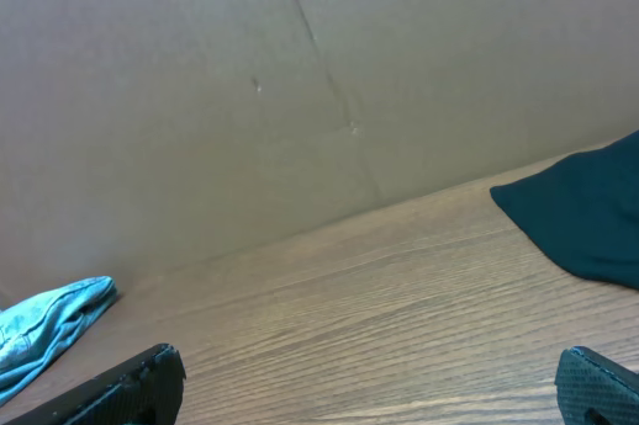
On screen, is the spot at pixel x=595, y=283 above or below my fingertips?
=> The spot at pixel x=595, y=283 appears above the fingertips in the frame.
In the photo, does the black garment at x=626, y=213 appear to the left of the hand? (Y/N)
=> N
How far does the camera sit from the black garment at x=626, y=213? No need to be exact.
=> About 40 cm from the camera.
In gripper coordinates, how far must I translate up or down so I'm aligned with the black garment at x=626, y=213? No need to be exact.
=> It's 9 cm down.
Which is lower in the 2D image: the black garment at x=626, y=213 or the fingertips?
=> The fingertips are lower in the 2D image.
